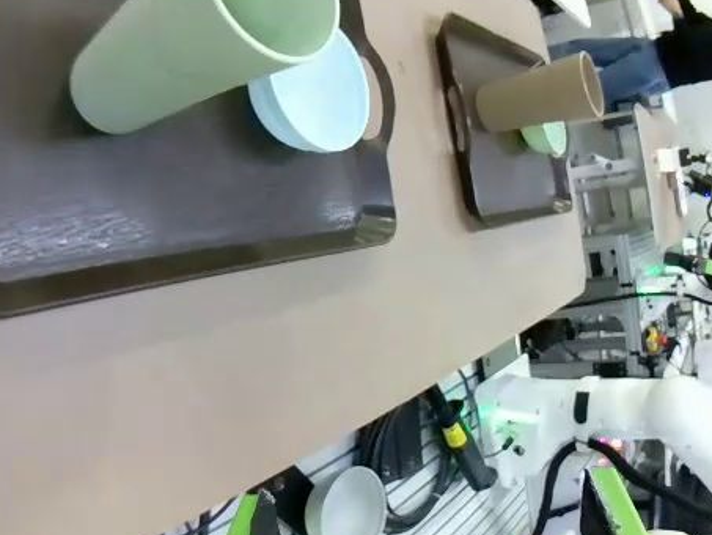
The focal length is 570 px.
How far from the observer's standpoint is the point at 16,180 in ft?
0.940

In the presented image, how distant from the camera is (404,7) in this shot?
0.633 metres

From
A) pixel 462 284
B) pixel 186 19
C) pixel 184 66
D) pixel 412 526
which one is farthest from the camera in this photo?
pixel 412 526

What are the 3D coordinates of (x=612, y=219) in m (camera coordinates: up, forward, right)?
(0.375, 4.016, 1.928)

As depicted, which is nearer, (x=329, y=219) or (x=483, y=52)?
(x=329, y=219)

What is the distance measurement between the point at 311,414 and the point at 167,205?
208 mm

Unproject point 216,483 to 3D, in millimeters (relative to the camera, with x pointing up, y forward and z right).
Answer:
(-152, 379, -101)

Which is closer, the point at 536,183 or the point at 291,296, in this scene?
the point at 291,296

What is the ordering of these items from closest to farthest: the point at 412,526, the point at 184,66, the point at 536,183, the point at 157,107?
the point at 184,66
the point at 157,107
the point at 412,526
the point at 536,183

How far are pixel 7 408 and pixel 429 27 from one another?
2.042 feet

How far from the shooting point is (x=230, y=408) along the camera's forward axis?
397 mm

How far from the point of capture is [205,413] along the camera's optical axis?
15.00 inches

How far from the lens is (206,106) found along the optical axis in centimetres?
40.0

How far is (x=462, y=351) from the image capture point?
66.2 centimetres

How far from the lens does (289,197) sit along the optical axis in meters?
0.461

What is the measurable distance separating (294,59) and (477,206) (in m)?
0.479

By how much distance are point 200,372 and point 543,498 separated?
40.88 inches

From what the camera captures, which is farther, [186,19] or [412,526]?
[412,526]

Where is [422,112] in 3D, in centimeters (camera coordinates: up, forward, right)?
(17.8, 63.8, 7.4)

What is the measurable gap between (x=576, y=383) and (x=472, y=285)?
39.3 centimetres

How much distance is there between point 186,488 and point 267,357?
0.391 feet

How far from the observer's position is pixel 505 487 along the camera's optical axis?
1.021m

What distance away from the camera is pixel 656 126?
87.21 inches
